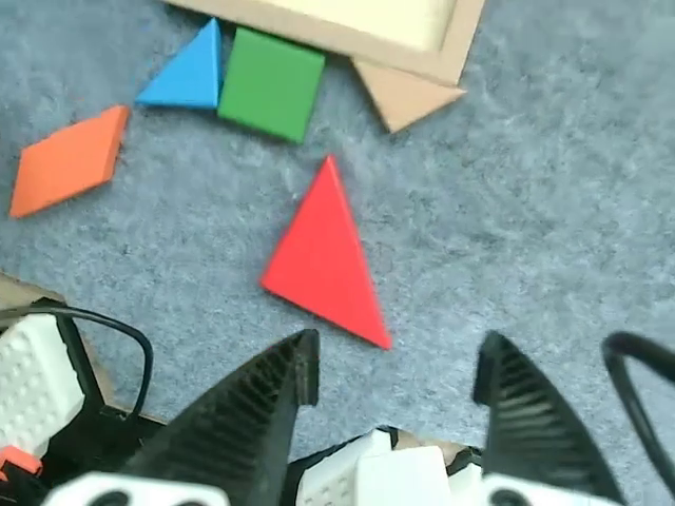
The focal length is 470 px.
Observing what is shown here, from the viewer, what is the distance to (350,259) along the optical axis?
0.688 ft

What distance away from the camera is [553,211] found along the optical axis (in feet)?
0.674

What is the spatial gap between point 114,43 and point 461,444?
242 millimetres

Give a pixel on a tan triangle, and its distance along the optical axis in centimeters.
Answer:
(403, 95), 18.7 centimeters

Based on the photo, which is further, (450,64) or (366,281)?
(366,281)

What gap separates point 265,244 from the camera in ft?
0.706

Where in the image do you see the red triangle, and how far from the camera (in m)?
[322, 258], 0.210 m

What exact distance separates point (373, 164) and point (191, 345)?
12.4 cm

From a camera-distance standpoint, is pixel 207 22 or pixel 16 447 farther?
pixel 16 447

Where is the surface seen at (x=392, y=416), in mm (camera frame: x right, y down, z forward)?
(21, 82, 238)

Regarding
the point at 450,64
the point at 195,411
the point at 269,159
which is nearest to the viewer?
the point at 195,411

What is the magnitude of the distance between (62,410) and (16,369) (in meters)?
0.028

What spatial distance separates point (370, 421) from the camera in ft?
0.786

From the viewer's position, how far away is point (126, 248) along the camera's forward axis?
219 mm

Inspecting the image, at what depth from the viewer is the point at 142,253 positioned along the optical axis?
219 mm

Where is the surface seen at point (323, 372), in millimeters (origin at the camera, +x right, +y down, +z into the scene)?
(-13, 58, 232)

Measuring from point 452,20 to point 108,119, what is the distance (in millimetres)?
141

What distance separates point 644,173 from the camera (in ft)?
0.654

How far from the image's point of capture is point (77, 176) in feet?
0.657
